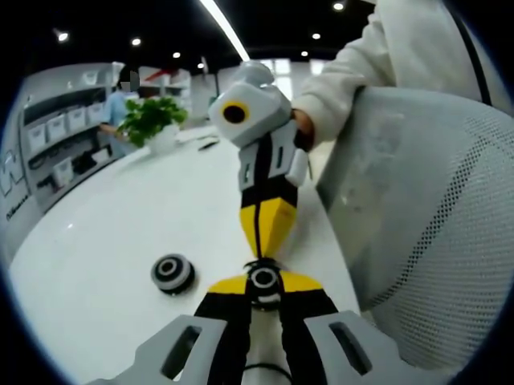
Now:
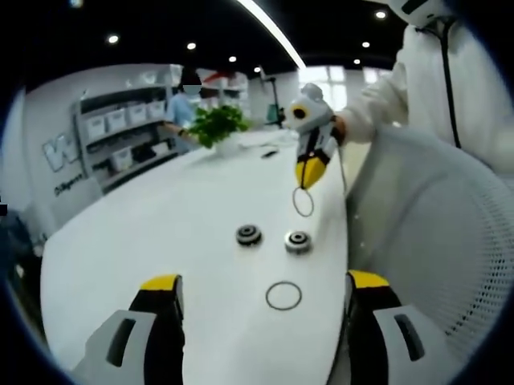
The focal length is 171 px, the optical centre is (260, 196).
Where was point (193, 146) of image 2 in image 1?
[130, 148]
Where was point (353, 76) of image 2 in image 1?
[299, 68]
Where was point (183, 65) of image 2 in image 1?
[125, 63]
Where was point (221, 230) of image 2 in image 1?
[137, 264]
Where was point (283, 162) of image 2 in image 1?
[225, 155]
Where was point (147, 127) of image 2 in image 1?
[87, 134]
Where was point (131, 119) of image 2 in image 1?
[70, 125]
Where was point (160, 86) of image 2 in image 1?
[100, 86]
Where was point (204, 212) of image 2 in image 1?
[120, 234]
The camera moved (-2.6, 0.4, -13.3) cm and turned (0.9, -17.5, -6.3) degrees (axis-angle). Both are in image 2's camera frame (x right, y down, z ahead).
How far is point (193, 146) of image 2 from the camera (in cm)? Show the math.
Match in image 1: (130, 148)
Lens distortion: too large to triangulate
Estimated depth ≈ 154.2 cm
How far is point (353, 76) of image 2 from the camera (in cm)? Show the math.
Match in image 1: (299, 68)
Lens distortion: too large to triangulate
Estimated depth ≈ 337.5 cm
